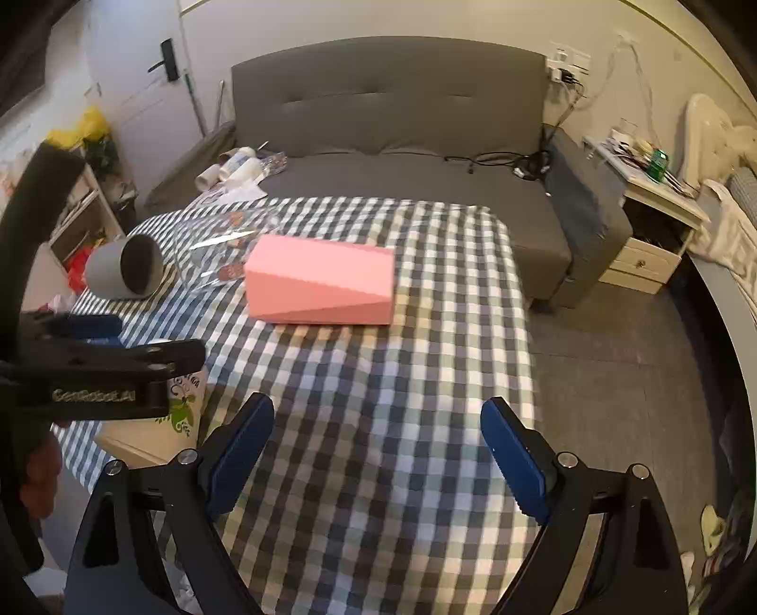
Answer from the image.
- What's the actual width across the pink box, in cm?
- ~5.5 cm
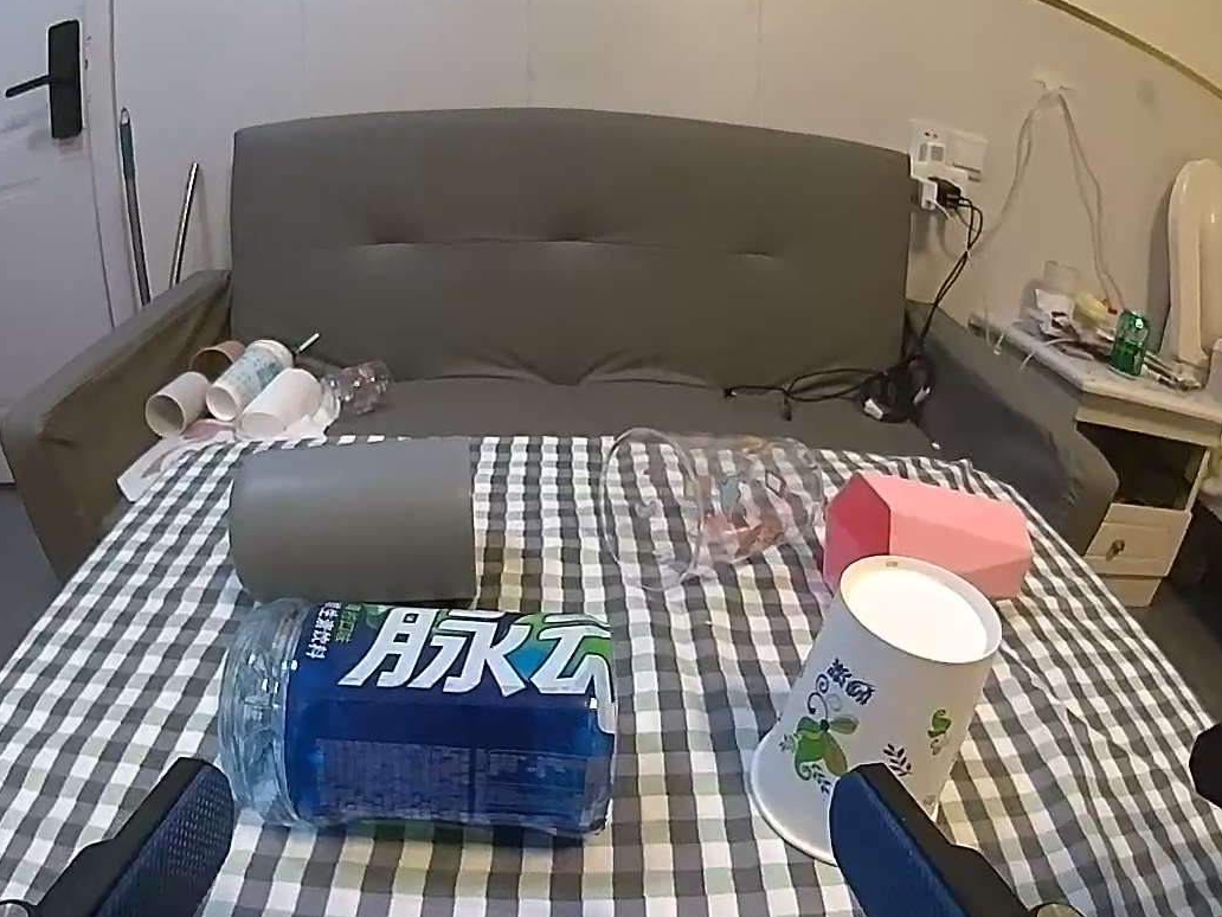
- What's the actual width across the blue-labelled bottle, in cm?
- ~6.0 cm
